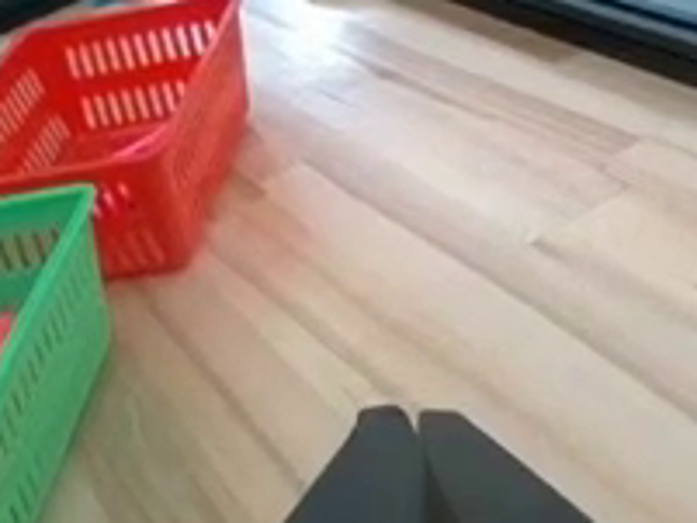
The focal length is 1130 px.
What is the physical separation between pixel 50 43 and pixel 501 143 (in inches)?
8.68

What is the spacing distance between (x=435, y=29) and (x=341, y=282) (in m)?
0.21

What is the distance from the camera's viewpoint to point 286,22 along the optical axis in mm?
613

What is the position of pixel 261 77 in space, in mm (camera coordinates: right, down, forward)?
(-44, -91, 559)

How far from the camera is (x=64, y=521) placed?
331 mm

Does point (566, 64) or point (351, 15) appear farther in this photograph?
point (351, 15)

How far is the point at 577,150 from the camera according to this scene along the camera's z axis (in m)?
0.43

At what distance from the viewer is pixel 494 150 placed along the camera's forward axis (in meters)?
0.45

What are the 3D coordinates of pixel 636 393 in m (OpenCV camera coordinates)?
(0.081, 0.037, 0.320)

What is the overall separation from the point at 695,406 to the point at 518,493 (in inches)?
9.47

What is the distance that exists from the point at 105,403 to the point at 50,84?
21.3cm

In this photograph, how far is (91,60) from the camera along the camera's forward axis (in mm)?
524

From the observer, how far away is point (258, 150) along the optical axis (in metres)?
0.49

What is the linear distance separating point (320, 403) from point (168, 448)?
1.95 inches

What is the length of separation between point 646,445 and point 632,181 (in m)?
0.13

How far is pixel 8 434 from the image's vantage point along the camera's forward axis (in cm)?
31.3

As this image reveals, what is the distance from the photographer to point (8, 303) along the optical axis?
1.312ft

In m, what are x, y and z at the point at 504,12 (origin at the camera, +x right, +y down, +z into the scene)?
(0.075, -0.121, 0.550)

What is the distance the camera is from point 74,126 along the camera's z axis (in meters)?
0.54
